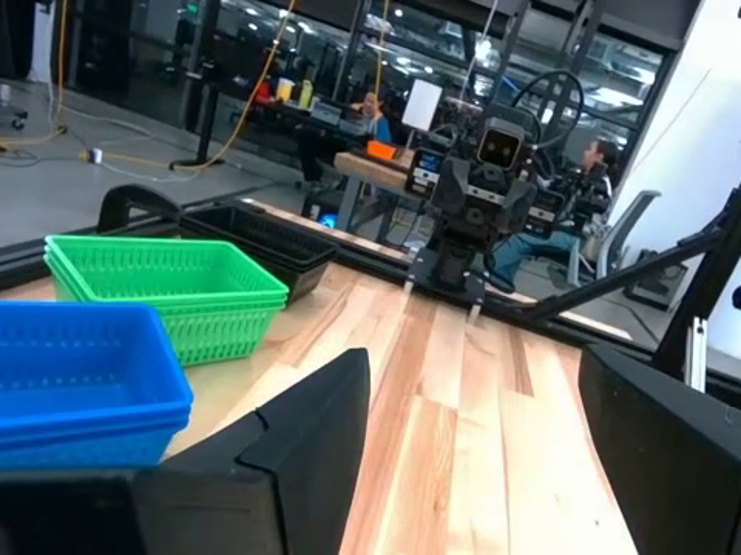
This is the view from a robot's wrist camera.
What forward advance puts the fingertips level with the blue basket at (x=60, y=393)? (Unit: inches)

About 7.0 in

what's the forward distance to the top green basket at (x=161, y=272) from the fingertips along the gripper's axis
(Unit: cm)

About 33.2 cm

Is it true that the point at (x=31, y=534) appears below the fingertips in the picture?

Yes

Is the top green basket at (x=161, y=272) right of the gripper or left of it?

Left

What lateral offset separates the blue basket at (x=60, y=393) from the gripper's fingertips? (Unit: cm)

Left by 24.6 cm

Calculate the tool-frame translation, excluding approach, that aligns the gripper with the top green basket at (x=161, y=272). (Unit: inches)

Left by 10.0 in, down by 3.5 in

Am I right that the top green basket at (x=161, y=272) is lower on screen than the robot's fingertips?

No

